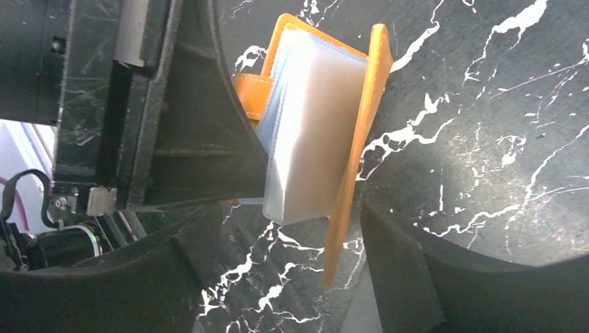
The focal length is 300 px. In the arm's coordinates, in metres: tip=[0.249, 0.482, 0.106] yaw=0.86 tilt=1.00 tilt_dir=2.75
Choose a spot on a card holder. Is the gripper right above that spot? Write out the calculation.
Card holder: at (310, 100)
Where the gripper would land: (299, 206)
Gap right in the picture ≈ 0.012 m
Gap up in the picture ≈ 0.052 m
Picture right, in the arm's axes = (cos(yaw), sin(yaw)) = (cos(0.86), sin(0.86)) = (0.652, 0.758)
Picture up, in the arm's axes = (-sin(yaw), cos(yaw)) = (-0.758, 0.652)
Move = gap right × picture right + gap up × picture up = 0.012 × (0.652, 0.758) + 0.052 × (-0.758, 0.652) = (-0.032, 0.043) m
New position = tip + move = (0.249, 0.482) + (-0.032, 0.043) = (0.217, 0.525) m
Length of the move = √((-0.032)² + 0.043²) = 0.054 m
Lined up (within 0.02 m)? 0.054 ≥ 0.02, so no
